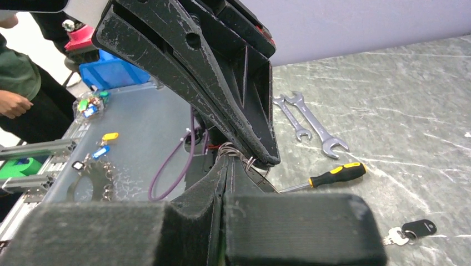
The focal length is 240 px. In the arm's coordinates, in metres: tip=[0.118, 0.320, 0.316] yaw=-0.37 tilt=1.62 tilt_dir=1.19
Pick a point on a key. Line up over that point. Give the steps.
Key: at (417, 229)
Spot straight below the gripper: below the image
Error right in the image ~ 0.214 m
Error up in the image ~ 0.052 m
Image right, in the arm's axes = (cos(yaw), sin(yaw)) = (cos(-0.37), sin(-0.37)) = (0.932, -0.362)
Image up, in the arm's axes = (-sin(yaw), cos(yaw)) = (0.362, 0.932)
Move = error right * image right + error up * image up = 0.214 * (0.932, -0.362) + 0.052 * (0.362, 0.932) = (0.218, -0.029) m
New position = tip + move = (0.118, 0.320) + (0.218, -0.029) = (0.336, 0.291) m
Distance to move = sqrt(0.218**2 + (-0.029)**2) = 0.220 m
Already lined up (within 0.02 m)? 0.220 >= 0.02, so no
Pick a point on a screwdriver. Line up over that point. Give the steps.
Screwdriver: at (352, 170)
Spot straight below the gripper: below the image
Error right in the image ~ 0.146 m
Error up in the image ~ 0.153 m
Image right, in the arm's axes = (cos(yaw), sin(yaw)) = (cos(-0.37), sin(-0.37)) = (0.932, -0.362)
Image up, in the arm's axes = (-sin(yaw), cos(yaw)) = (0.362, 0.932)
Move = error right * image right + error up * image up = 0.146 * (0.932, -0.362) + 0.153 * (0.362, 0.932) = (0.191, 0.090) m
New position = tip + move = (0.118, 0.320) + (0.191, 0.090) = (0.309, 0.410) m
Distance to move = sqrt(0.191**2 + 0.090**2) = 0.211 m
Already lined up (within 0.02 m)? 0.211 >= 0.02, so no
